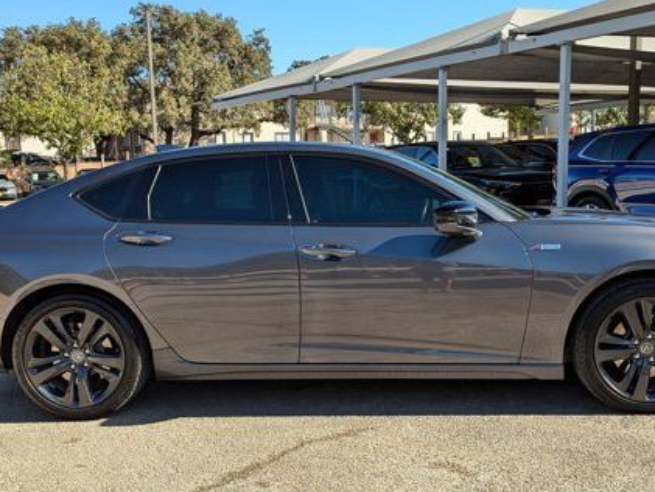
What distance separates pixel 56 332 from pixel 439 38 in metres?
11.3

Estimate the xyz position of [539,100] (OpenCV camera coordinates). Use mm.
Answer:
(6242, -4283, 24193)

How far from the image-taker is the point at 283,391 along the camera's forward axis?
498 centimetres

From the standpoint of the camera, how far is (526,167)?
1487 centimetres

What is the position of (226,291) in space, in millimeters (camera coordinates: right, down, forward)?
(-545, 249, 4447)

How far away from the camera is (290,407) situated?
4.68 meters

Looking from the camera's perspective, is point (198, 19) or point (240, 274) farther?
point (198, 19)

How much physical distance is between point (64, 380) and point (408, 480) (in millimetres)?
2119

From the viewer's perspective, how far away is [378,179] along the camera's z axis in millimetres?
4604

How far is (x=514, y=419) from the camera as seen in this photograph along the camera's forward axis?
433 cm

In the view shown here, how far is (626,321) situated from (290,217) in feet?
6.30

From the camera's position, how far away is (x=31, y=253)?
15.0ft

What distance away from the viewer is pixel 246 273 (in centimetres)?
443

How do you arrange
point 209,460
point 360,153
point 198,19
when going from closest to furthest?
point 209,460, point 360,153, point 198,19

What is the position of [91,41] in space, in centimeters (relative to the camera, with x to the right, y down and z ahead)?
(-1294, -1118, 4614)

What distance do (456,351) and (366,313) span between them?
53cm

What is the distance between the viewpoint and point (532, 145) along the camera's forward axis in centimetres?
1620

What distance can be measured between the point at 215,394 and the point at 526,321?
1.92 metres

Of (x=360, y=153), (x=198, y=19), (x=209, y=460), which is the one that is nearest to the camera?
(x=209, y=460)

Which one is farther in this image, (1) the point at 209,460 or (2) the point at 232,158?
(2) the point at 232,158

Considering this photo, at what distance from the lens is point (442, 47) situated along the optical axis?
1306cm

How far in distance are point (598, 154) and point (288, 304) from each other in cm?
803
